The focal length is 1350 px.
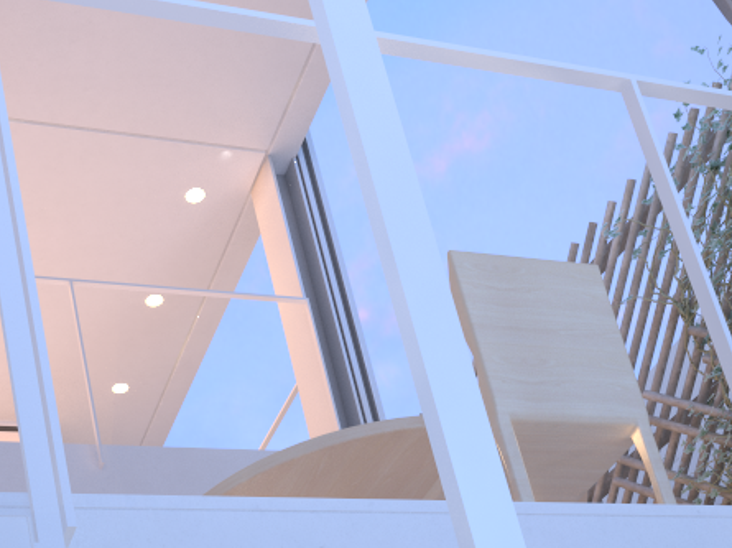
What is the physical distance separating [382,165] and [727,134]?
4.80 metres

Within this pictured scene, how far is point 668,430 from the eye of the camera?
500 centimetres

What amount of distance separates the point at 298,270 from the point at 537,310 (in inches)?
96.4

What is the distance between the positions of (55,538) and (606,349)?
841mm

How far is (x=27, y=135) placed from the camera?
3.94m

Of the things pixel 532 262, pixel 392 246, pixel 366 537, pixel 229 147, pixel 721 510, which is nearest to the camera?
pixel 392 246

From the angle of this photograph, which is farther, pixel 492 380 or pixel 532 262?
pixel 532 262

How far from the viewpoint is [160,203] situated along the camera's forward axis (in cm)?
425

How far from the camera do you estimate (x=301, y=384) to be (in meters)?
3.86

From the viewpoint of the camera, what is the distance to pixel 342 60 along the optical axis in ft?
1.59

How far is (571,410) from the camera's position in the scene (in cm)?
147

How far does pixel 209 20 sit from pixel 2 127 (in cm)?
27

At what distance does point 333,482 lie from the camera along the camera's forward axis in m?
1.70

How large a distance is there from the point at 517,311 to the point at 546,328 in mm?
37

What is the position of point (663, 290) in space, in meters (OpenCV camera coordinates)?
(1.05, 0.08, 5.11)

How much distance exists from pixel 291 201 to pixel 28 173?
29.6 inches

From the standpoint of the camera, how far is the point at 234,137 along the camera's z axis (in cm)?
413

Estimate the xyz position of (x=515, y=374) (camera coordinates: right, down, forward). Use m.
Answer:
(0.16, 0.10, 1.47)

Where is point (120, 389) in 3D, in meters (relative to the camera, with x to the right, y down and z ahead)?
(-0.86, 0.39, 4.87)

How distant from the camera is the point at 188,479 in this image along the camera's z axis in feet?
10.9

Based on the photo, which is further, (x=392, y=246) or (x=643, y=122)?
(x=643, y=122)

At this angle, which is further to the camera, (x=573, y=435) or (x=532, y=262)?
(x=532, y=262)

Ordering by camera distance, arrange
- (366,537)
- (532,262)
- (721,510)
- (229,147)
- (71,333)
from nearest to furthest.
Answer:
(366,537) → (721,510) → (532,262) → (229,147) → (71,333)
